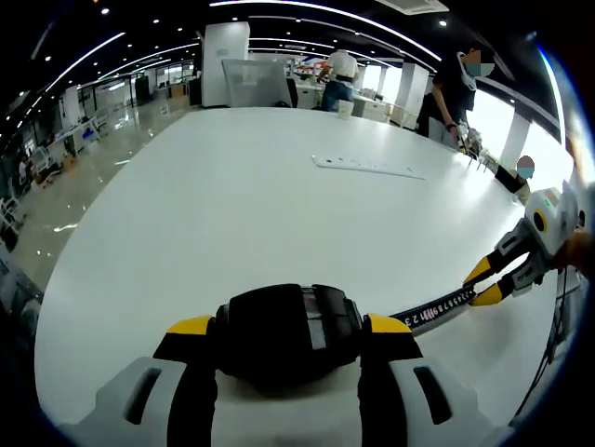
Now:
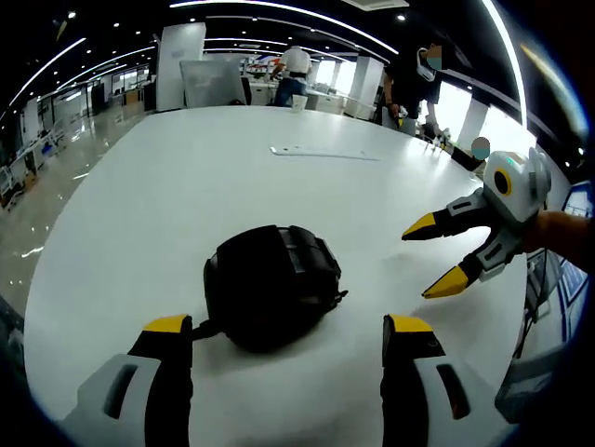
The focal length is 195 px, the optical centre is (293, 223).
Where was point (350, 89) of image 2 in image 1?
[396, 96]
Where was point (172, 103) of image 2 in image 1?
[218, 100]
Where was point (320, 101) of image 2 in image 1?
[367, 108]
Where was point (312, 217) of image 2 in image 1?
[349, 243]
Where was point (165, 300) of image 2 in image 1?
[184, 314]
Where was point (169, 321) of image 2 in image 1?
on the gripper
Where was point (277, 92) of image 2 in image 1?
[324, 95]
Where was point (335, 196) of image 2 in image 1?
[375, 219]
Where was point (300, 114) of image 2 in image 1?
[346, 121]
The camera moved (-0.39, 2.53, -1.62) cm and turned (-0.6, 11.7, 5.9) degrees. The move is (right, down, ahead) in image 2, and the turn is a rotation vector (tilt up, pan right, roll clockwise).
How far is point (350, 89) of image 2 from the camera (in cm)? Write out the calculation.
Match in image 1: (396, 96)
Lens distortion: too large to triangulate
Depth by eye ≈ 512.3 cm
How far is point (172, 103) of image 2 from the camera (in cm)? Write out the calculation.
Match in image 1: (218, 100)
Lens distortion: too large to triangulate
Depth by eye ≈ 368.7 cm
